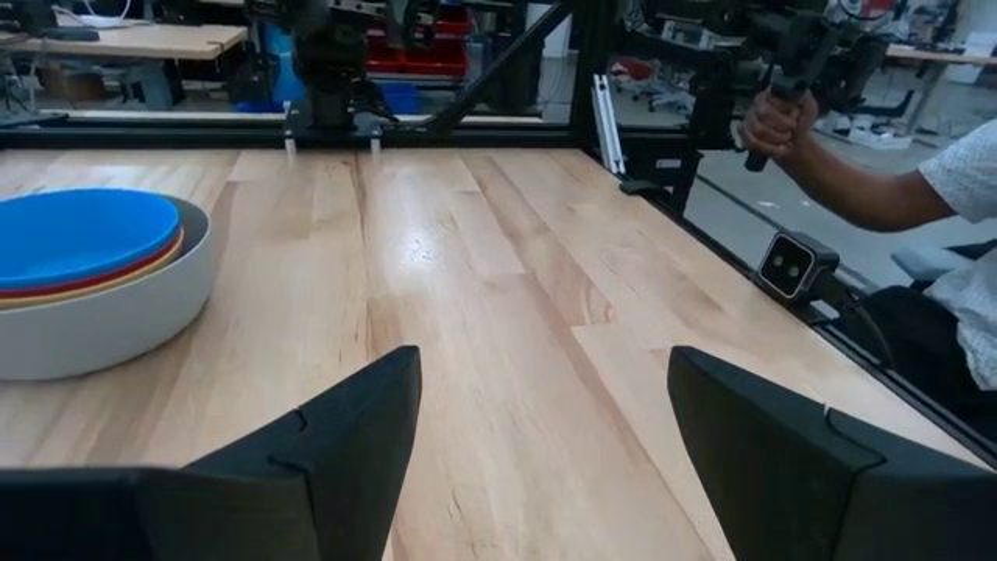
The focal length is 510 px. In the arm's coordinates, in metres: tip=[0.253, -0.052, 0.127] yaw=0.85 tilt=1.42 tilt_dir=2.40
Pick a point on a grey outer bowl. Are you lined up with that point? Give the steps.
Grey outer bowl: at (94, 318)
Where the gripper would land, going straight down: below the image
Offset right in the image: about -0.224 m
Offset up in the image: about 0.141 m
Image right, in the arm's axes = (cos(yaw), sin(yaw)) = (cos(0.85), sin(0.85)) = (0.660, 0.751)
Image up, in the arm's axes = (-sin(yaw), cos(yaw)) = (-0.751, 0.660)
Move = offset right * image right + offset up * image up = -0.224 * (0.660, 0.751) + 0.141 * (-0.751, 0.660) = (-0.254, -0.075) m
Goal = tip + move = (0.253, -0.052) + (-0.254, -0.075) = (-0.001, -0.127) m
Distance to move = sqrt((-0.254)^2 + (-0.075)^2) = 0.265 m
Lined up (within 0.02 m)? 0.265 >= 0.02, so no
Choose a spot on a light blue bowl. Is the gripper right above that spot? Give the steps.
Light blue bowl: at (78, 236)
Where the gripper would land, going straight down: below the image
Offset right in the image: about -0.303 m
Offset up in the image: about 0.239 m
Image right, in the arm's axes = (cos(yaw), sin(yaw)) = (cos(0.85), sin(0.85)) = (0.660, 0.751)
Image up, in the arm's axes = (-sin(yaw), cos(yaw)) = (-0.751, 0.660)
Move = offset right * image right + offset up * image up = -0.303 * (0.660, 0.751) + 0.239 * (-0.751, 0.660) = (-0.379, -0.070) m
Goal = tip + move = (0.253, -0.052) + (-0.379, -0.070) = (-0.126, -0.122) m
Distance to move = sqrt((-0.379)^2 + (-0.070)^2) = 0.385 m
Lined up (within 0.02 m)? 0.385 >= 0.02, so no
